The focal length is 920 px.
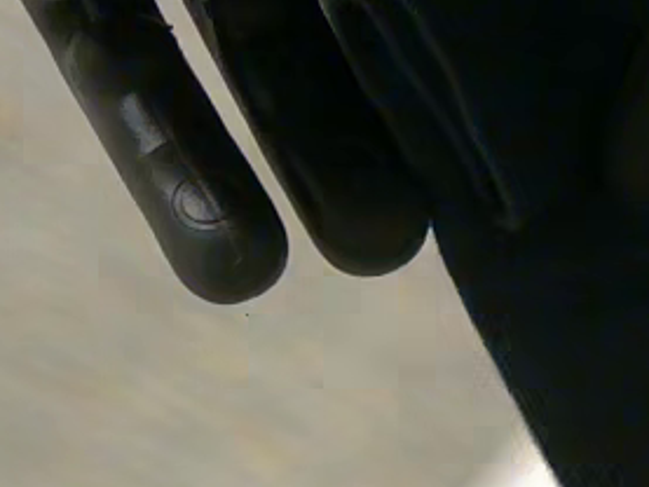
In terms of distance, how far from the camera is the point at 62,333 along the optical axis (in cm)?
60.6

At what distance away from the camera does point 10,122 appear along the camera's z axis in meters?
0.594

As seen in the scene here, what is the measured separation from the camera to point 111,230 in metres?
0.603

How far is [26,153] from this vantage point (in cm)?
59.6

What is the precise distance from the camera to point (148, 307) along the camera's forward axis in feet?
1.994

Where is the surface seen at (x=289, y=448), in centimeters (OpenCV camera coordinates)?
(-2.2, 13.7, 62.1)

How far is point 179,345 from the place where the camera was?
61.1 centimetres

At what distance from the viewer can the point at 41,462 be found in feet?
2.007

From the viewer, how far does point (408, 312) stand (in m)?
0.618

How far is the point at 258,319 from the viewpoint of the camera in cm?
61.2

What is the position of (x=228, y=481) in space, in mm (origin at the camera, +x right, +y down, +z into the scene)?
(-62, 158, 620)

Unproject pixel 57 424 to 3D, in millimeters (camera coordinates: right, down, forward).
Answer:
(-166, 116, 610)
